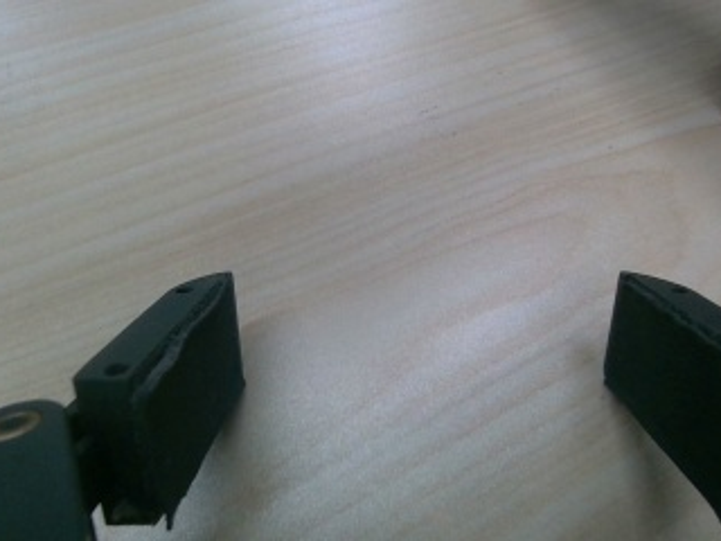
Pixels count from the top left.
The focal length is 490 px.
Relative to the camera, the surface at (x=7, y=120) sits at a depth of 14 cm.
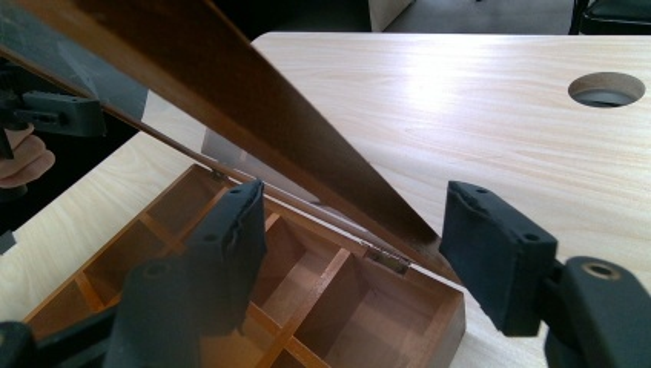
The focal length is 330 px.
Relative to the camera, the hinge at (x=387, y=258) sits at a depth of 19 cm.
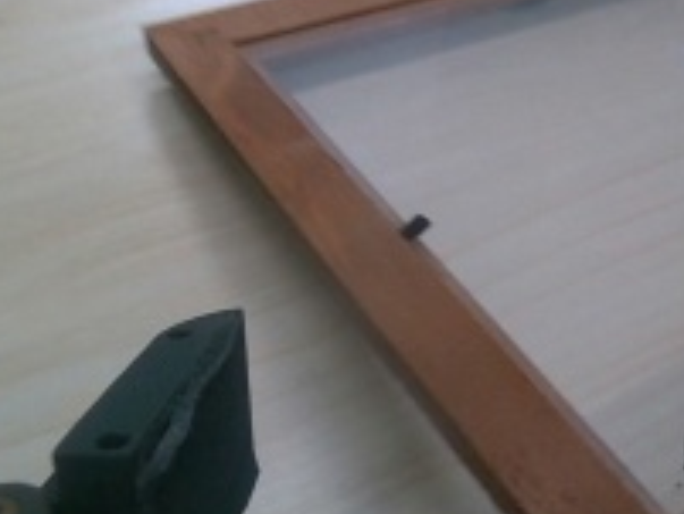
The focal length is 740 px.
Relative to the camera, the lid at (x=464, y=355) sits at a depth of 14 cm.
